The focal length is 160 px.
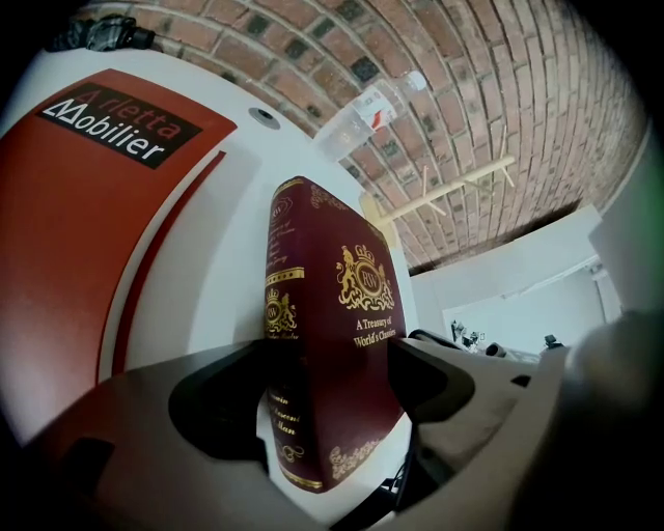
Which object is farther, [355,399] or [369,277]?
[369,277]

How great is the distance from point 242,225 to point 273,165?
0.335 ft

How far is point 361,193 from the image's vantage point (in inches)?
13.85

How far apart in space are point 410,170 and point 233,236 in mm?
452

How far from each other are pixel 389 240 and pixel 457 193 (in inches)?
13.43

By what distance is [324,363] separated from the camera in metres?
0.08

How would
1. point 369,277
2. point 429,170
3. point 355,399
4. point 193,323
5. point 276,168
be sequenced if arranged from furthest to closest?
point 429,170
point 276,168
point 369,277
point 355,399
point 193,323

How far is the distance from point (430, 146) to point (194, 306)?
0.50 meters

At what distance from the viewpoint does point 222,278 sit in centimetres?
9.3

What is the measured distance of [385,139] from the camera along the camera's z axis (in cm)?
28.7

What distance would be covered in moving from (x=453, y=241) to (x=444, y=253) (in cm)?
12.9

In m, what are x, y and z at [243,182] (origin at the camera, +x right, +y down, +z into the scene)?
(-0.082, -0.081, 0.127)

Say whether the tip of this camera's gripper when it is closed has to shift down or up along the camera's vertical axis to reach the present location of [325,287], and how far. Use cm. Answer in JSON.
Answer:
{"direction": "up", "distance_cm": 4.1}

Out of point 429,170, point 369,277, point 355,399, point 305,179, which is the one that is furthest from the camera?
point 429,170

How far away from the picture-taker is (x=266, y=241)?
128 mm

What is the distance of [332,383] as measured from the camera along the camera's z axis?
9.2 cm

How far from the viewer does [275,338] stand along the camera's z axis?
0.286 ft

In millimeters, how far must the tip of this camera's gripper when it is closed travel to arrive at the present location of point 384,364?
56

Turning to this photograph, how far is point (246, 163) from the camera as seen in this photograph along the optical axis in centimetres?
13.5

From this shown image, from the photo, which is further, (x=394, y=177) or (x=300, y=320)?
(x=394, y=177)

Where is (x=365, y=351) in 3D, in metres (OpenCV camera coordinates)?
(0.026, 0.061, 0.104)

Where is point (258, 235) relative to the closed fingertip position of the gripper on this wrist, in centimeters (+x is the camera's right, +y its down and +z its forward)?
(-6.8, -8.0, 1.4)

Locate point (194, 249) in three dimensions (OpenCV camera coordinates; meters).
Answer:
(-0.089, -0.012, 0.084)

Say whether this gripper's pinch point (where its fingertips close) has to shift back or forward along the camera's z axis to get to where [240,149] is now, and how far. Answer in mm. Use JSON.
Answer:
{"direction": "forward", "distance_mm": 23}

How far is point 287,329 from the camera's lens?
79 millimetres

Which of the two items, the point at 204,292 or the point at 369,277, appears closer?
the point at 204,292

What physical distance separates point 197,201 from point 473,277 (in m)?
1.02
